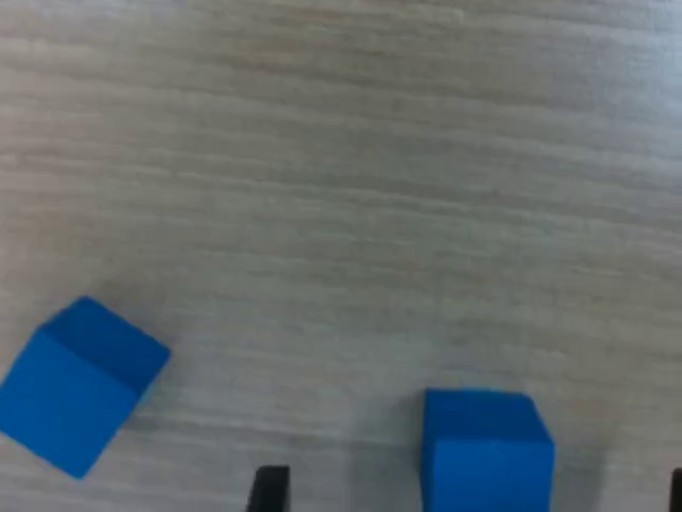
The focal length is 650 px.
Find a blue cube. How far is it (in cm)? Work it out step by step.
Pixel: (86, 367)
Edge pixels: (30, 448), (120, 318)
Span in pixels = √((120 − 30)² + (448 − 318)²) = 158 px
Real span ≈ 3.4 cm
Distance from the camera = focal length × real span / span in pixels = 650 × 3.4 / 158 = 14.0 cm
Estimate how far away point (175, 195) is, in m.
0.154
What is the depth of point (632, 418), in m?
0.165
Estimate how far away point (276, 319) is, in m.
0.160
